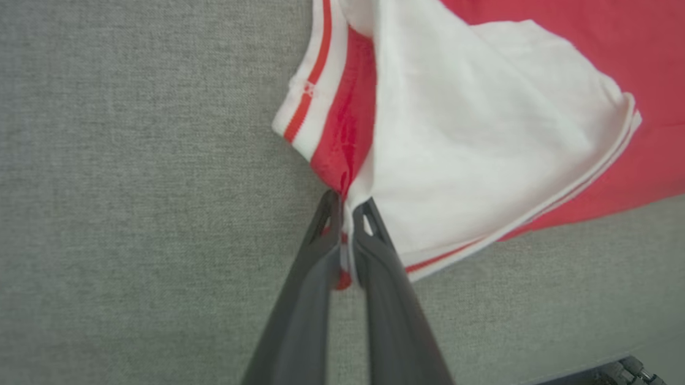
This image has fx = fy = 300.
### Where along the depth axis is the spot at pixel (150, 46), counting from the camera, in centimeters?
11.9 cm

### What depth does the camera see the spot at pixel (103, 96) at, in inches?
4.5 in

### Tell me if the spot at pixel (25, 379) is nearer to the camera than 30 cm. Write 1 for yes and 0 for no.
1

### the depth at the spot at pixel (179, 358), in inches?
4.9 in

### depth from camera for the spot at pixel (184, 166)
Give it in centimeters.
12.1 cm

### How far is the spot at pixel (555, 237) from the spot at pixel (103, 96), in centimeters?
22.7 cm

